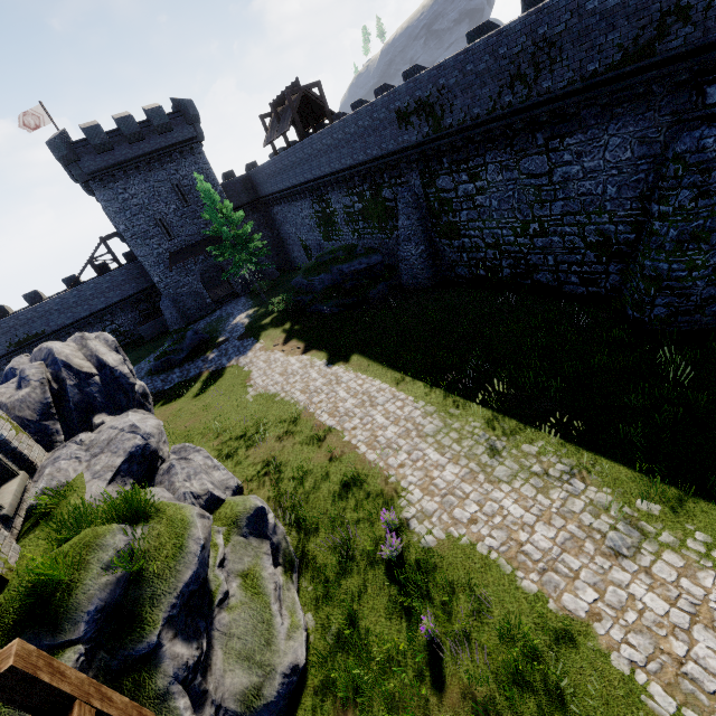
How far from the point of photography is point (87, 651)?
5430 mm

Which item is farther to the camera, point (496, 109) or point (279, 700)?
point (496, 109)

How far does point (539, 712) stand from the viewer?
571 centimetres

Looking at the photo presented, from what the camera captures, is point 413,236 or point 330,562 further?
point 413,236

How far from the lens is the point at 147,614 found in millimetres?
5980

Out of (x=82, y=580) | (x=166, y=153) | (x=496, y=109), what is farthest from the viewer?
(x=166, y=153)

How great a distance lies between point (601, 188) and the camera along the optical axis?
1312 centimetres

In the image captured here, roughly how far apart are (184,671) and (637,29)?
1819 cm

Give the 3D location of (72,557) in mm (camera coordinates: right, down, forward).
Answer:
(-4678, 3268, 5859)

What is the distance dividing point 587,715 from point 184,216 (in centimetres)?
3926

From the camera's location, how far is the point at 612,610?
21.2 feet

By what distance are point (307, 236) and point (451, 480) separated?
30.8 m

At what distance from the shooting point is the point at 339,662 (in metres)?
7.20

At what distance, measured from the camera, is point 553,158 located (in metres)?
13.9

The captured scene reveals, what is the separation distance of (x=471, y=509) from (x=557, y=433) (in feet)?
11.0

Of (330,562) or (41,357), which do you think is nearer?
(330,562)

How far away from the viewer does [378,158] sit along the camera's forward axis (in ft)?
68.3

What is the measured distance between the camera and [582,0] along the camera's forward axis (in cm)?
1048

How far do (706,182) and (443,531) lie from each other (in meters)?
12.1

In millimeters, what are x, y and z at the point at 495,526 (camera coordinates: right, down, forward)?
(3224, 3961, 8422)

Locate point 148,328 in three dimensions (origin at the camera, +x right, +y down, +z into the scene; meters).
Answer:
(-20.78, -2.94, 35.47)

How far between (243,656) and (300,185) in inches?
1215

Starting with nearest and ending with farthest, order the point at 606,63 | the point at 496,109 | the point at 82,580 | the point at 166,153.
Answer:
the point at 82,580 → the point at 606,63 → the point at 496,109 → the point at 166,153
